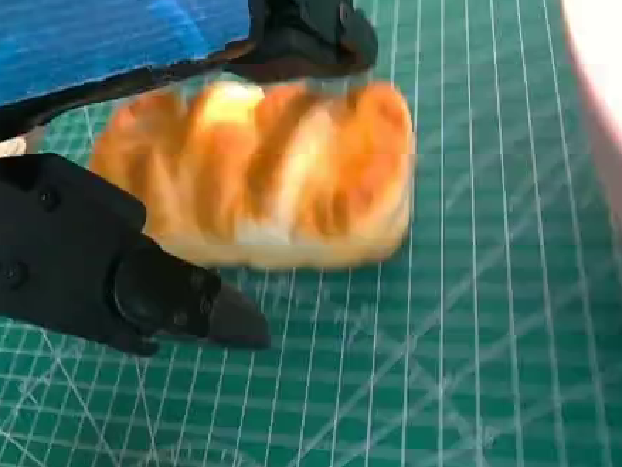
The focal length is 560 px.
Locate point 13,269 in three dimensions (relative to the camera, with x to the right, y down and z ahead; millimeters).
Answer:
(-43, 5, 78)

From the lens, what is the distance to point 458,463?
0.154 m

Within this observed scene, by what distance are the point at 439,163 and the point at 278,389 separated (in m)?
0.097

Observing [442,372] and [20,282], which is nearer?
[20,282]

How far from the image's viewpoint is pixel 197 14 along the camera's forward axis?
0.218 ft

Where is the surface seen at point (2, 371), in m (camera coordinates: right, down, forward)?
(-0.120, 0.054, 0.208)

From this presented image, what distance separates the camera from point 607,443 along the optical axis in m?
0.148

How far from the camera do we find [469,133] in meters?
0.205

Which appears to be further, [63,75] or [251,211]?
[251,211]

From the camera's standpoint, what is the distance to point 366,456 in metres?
0.160

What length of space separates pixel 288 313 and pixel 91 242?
106 millimetres

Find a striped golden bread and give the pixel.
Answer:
[265,180]

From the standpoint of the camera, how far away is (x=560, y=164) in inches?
7.47

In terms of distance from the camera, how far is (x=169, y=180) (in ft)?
0.551

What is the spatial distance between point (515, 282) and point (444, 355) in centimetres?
3.1

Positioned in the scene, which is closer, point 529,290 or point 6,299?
point 6,299

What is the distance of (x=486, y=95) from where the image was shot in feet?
0.697

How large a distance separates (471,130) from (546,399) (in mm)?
96
